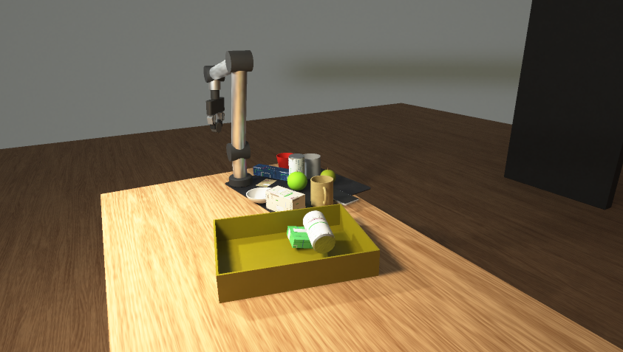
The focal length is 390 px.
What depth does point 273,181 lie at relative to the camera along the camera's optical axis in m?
1.649

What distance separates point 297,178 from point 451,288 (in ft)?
2.438

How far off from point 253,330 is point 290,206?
1.768 feet

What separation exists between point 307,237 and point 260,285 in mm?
246

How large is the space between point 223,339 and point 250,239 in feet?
1.351

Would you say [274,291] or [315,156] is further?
[315,156]

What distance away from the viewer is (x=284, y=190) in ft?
4.485

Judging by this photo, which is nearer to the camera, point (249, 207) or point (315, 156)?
point (249, 207)

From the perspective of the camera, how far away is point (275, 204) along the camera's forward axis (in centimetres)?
134.9

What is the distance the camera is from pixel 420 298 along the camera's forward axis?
900 mm

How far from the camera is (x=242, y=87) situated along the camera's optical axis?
140.0 centimetres

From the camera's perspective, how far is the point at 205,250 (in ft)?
3.679

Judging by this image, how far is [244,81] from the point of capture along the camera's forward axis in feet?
4.564

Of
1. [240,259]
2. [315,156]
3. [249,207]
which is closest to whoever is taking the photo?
[240,259]

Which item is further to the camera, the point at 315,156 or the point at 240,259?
the point at 315,156

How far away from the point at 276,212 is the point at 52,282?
5.326 feet

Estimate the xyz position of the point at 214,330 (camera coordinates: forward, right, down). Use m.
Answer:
(0.811, -0.204, 0.326)

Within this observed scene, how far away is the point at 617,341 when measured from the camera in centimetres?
160.8

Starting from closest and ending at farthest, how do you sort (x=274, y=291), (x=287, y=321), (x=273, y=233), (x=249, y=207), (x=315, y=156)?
(x=287, y=321) → (x=274, y=291) → (x=273, y=233) → (x=249, y=207) → (x=315, y=156)

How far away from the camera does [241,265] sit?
103.9 centimetres

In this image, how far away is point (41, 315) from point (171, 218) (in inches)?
41.90

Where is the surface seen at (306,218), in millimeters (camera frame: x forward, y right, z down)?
(1109, -15, 123)

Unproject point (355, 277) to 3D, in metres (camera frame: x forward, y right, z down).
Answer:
(0.971, 0.112, 0.255)
